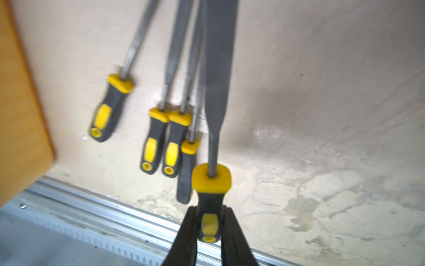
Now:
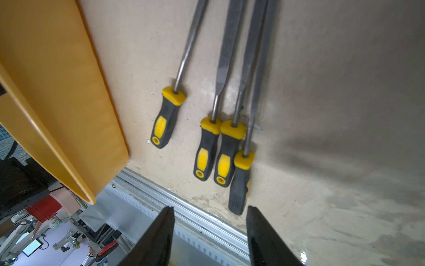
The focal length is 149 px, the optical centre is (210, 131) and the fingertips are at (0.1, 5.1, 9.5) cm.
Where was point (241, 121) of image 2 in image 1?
[187, 111]
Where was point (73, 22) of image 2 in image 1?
out of view
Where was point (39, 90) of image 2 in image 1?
out of view
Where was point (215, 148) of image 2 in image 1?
[163, 138]
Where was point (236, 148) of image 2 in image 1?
[183, 136]
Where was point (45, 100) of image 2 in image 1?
out of view
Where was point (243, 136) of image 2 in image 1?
[190, 123]
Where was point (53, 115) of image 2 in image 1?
out of view
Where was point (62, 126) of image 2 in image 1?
out of view
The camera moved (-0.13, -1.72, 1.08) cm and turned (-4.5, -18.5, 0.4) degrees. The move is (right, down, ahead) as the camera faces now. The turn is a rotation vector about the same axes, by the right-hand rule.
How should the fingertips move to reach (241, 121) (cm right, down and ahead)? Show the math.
Same point in image 1: (187, 111)
Lens distortion: small
With the camera's turn undone = (187, 111) rotated by (4.5, 18.5, -0.4) degrees = (235, 99)
Shift in y = 99 - 121 = -22 px
Pixels from centre = 99 - 131 = -32 px
Depth = (focal length * move down - pixels from centre * move ahead) / shift = (149 * (-1.72) - (-32) * 1.08) / (-22) = (-256.28 - (-34.56)) / (-22) = -221.72 / (-22) = 10.1 cm
Right of the camera = (x - centre x) * depth / focal length = (241 - 210) * 10.1 / 149 = 2.1 cm
Down from the camera = (y - centre y) * depth / focal length = (121 - 131) * 10.1 / 149 = -0.7 cm
From the fingertips = (right, down, depth) - fingertips = (2.1, -0.7, 10.1) - (0.1, 5.1, 9.5) = (2.0, -5.8, 0.6) cm
Would the fingertips close on that exact spot? no
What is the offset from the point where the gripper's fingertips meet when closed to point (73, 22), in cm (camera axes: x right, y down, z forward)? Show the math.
Same point in image 1: out of view, so can't triangulate
Depth by eye ≈ 11.3 cm
Right of the camera ≈ -10.4 cm
Down from the camera ≈ -7.8 cm
From the fingertips = (right, down, depth) - fingertips = (-10.4, -7.8, 11.3) - (0.1, 5.1, 9.5) = (-10.5, -12.9, 1.8) cm
Would the fingertips close on that exact spot? no
